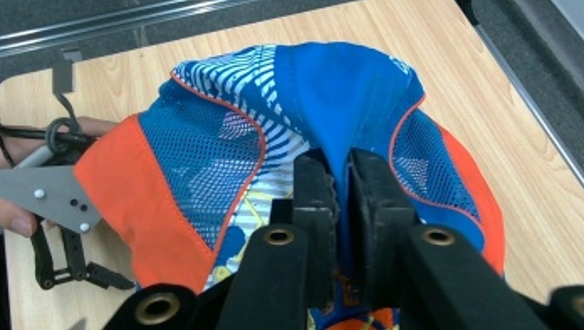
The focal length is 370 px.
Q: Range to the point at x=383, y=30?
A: 48.2 centimeters
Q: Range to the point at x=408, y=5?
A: 50.3 centimeters
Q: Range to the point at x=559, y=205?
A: 40.3 centimeters
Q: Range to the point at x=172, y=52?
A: 44.7 centimeters
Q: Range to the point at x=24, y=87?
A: 41.6 centimeters
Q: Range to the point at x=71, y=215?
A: 24.6 centimeters
